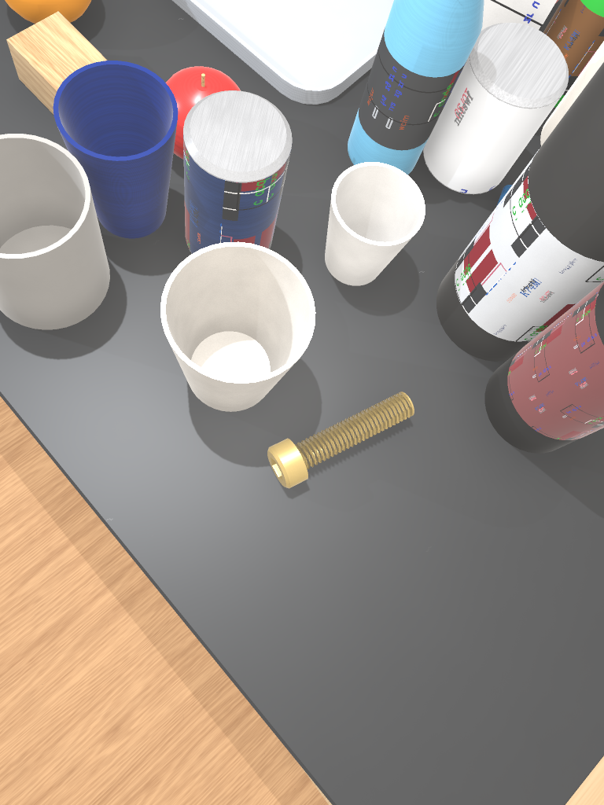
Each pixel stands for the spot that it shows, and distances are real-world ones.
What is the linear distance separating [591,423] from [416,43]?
265 millimetres

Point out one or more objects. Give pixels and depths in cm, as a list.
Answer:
- bolt (336, 439): 46.3 cm
- can (233, 169): 40.0 cm

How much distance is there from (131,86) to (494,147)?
0.866 ft

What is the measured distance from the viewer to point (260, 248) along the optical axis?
0.411 metres

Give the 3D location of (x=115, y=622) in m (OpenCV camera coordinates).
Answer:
(-0.356, 0.419, 1.294)

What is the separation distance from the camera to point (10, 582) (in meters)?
1.287

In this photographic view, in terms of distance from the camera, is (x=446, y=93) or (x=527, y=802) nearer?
(x=527, y=802)

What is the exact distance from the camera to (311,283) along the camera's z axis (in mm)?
522

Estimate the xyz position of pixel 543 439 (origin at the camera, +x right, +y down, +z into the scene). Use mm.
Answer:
(169, 26, 477)

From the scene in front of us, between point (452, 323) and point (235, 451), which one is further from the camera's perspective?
point (452, 323)

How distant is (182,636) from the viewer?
1.304 meters

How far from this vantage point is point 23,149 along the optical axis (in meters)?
0.419

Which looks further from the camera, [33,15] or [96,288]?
[33,15]

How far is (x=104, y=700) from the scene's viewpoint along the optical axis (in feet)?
4.106

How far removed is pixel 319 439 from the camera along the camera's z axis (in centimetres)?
46.2

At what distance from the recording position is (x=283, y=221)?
0.535 m

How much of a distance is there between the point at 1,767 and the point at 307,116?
1.206 m

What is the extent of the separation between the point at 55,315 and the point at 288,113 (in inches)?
10.31
